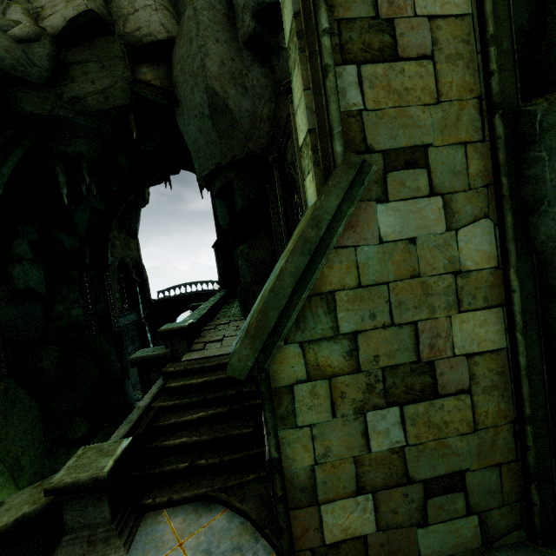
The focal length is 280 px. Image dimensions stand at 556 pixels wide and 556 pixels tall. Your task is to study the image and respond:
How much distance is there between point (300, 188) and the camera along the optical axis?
5.75 metres

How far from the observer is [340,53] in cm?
257

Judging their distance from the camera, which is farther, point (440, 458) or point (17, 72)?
point (17, 72)

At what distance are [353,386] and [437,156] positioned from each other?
2.37 metres

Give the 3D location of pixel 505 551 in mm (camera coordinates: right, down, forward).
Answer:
(2341, 2816, 2865)

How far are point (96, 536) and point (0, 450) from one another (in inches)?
432

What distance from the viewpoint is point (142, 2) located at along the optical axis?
11672 millimetres

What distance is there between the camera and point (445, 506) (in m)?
2.84

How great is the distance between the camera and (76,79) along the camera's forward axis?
12.0 metres

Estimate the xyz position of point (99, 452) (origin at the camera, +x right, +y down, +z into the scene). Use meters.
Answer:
(-3.10, 3.02, 4.82)

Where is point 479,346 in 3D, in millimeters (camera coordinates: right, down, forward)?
(2035, 690, 2812)

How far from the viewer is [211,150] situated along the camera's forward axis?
12.2m

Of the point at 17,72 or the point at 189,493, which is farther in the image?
the point at 17,72

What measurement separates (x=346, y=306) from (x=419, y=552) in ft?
8.72

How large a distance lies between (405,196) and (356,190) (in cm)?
49

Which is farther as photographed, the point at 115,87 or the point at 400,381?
the point at 115,87

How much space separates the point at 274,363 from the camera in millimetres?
2617

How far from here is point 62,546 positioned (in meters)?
4.23

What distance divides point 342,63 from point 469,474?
424 cm

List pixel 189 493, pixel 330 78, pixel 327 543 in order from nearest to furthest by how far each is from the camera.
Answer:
pixel 330 78 → pixel 327 543 → pixel 189 493

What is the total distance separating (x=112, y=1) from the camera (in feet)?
38.9

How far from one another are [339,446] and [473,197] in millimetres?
2778

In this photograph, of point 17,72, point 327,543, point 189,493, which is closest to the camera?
point 327,543
